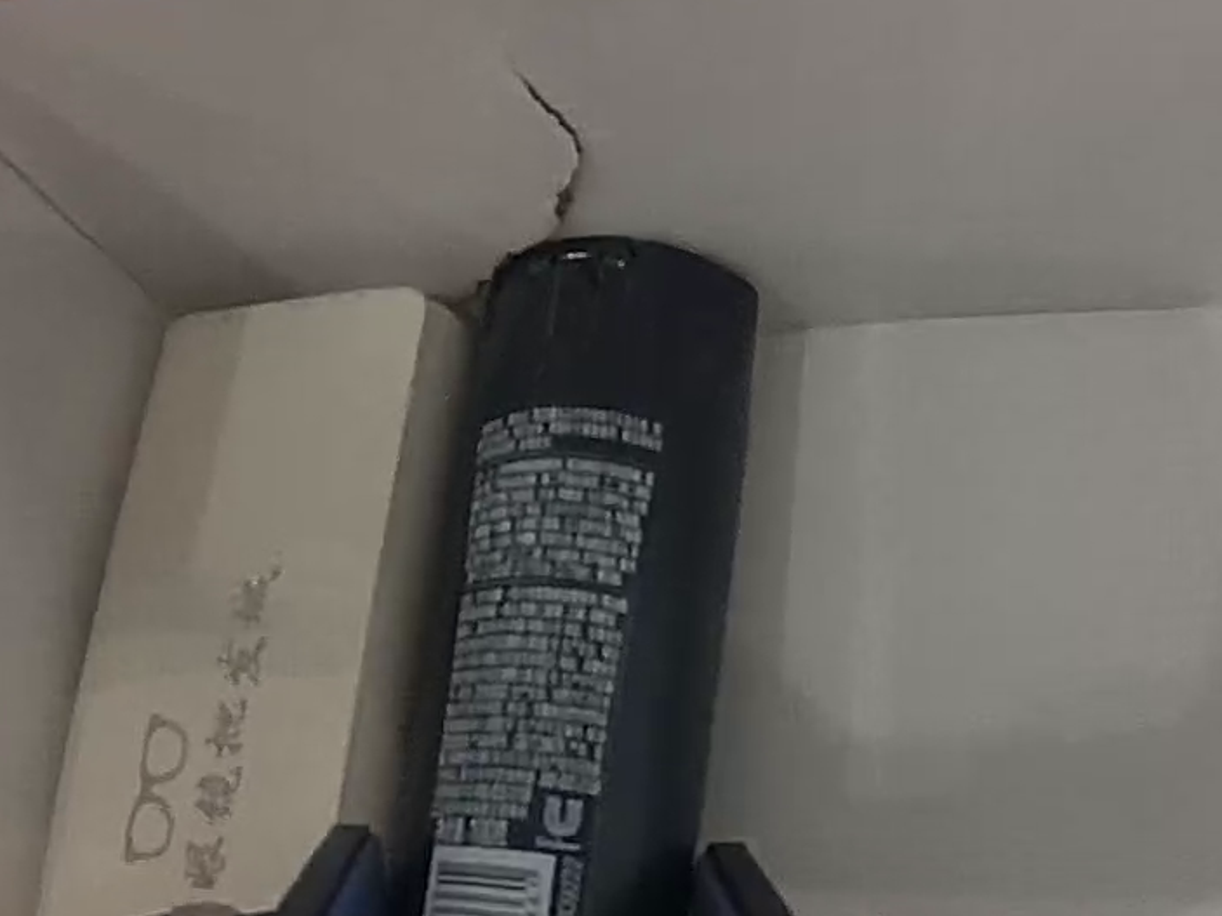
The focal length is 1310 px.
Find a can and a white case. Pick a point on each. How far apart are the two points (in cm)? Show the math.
Can: pixel (564, 677), depth ≈ 15.7 cm
White case: pixel (233, 643), depth ≈ 17.4 cm
Gap in the image plane ≈ 4.5 cm
Depth gap = 17.4 - 15.7 = 1.7 cm
Total distance = √(gap in the image plane² + depth gap²) = √(4.5² + 1.7²) = 4.8 cm
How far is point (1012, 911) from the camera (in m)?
0.152
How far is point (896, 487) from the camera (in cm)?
17.8
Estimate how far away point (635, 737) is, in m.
0.154
